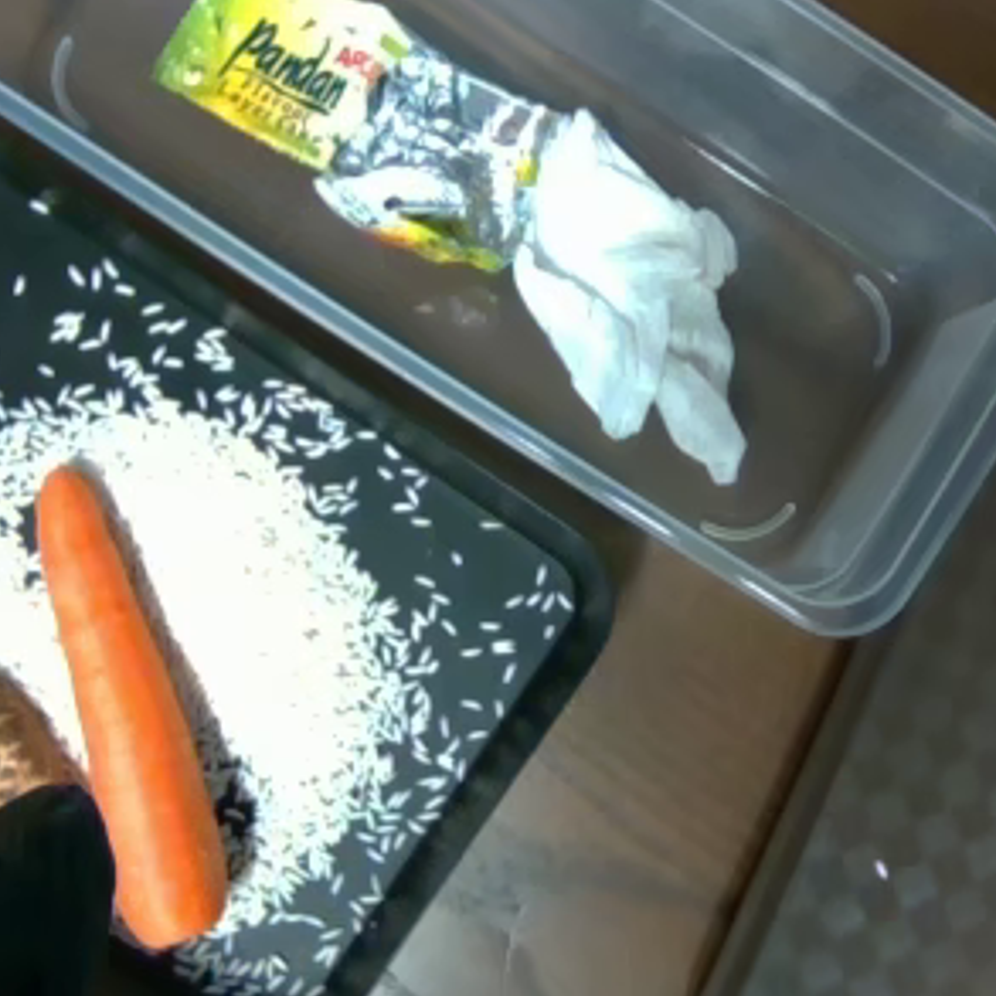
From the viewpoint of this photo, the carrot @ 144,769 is 31.2 cm away.
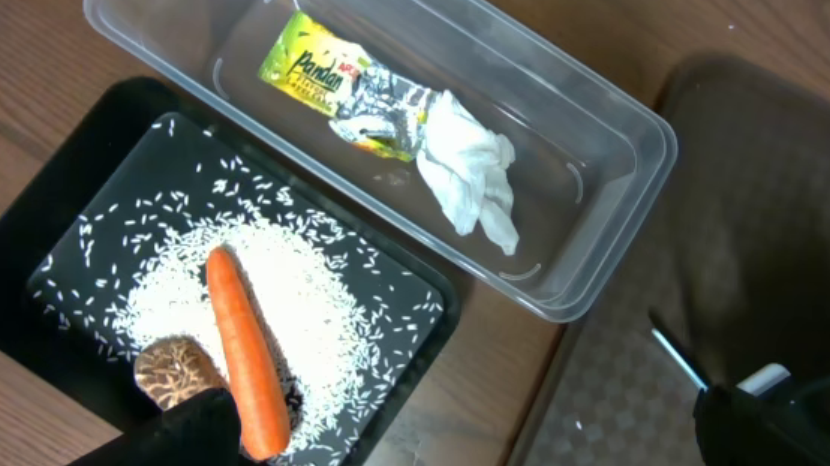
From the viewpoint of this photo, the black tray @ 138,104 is 34.6 cm away.
